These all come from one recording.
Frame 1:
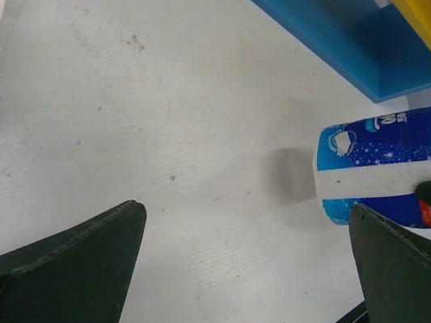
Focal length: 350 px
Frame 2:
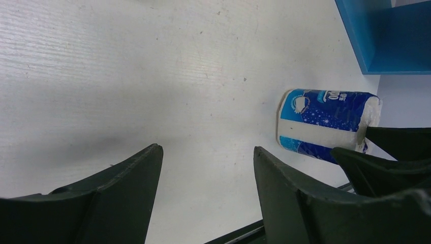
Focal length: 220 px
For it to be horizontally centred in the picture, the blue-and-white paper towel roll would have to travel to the left.
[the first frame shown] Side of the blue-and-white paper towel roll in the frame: right.
